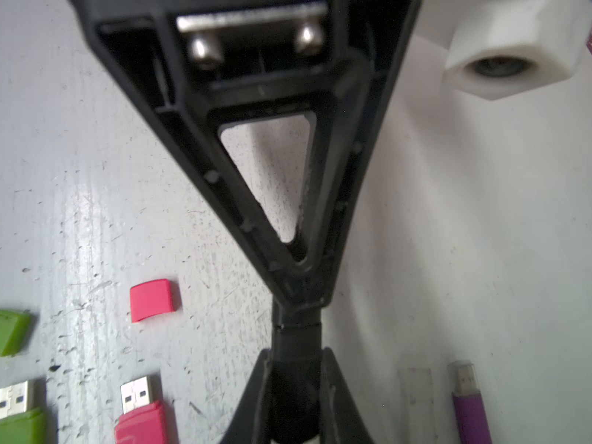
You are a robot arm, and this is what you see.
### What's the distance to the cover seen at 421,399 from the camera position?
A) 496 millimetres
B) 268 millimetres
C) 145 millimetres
C)

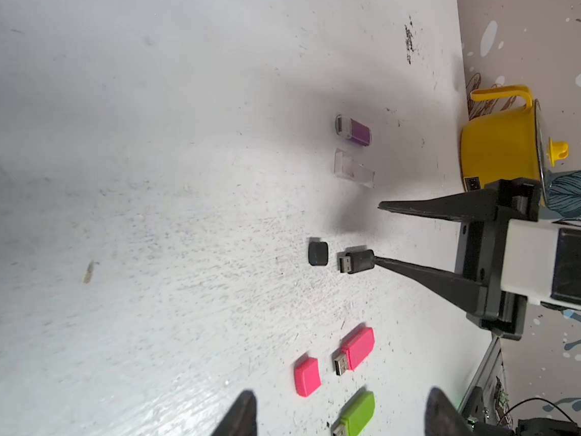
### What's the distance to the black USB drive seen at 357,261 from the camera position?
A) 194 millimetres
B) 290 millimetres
B)

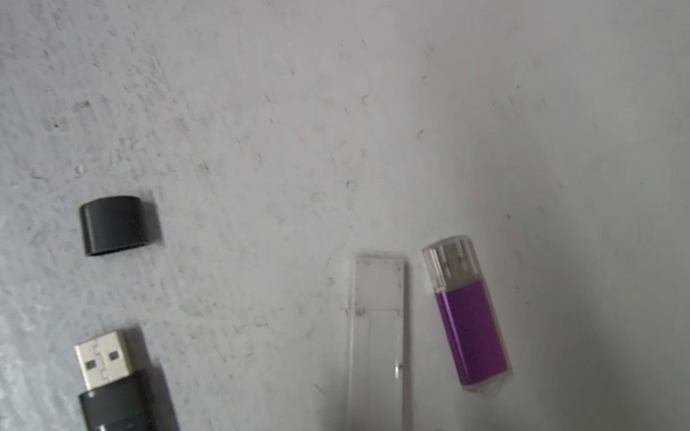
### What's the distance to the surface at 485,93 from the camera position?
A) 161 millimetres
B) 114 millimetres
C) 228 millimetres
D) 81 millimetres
A)

